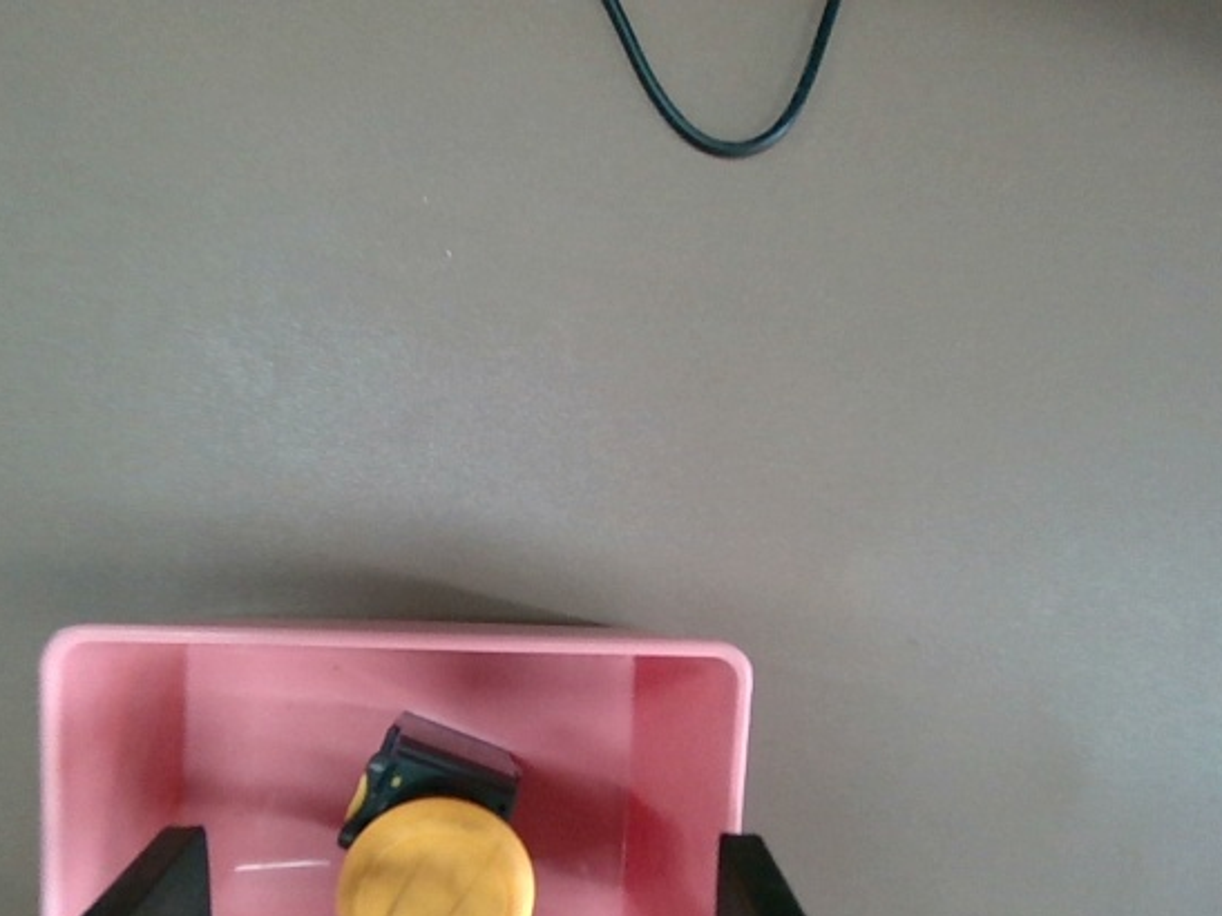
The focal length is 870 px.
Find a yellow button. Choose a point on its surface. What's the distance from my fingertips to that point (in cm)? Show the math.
Where the fingertips would meet: pixel (471, 854), depth ≈ 16.4 cm
Yellow button: pixel (436, 881), depth ≈ 16.7 cm
Forward = object depth - fingertip depth = 16.7 - 16.4 = 0.3 cm
Right of the fingertips ≈ -0.7 cm
Down from the fingertips ≈ 0.7 cm
Total distance = sqrt(forward^2 + right^2 + down^2) = sqrt(0.3^2 + (-0.7)^2 + 0.7^2) = 1.0 cm
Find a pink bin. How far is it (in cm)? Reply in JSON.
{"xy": [242, 731], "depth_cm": 24.1}
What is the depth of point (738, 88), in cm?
25.0
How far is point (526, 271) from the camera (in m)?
0.25
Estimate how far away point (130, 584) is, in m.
0.24
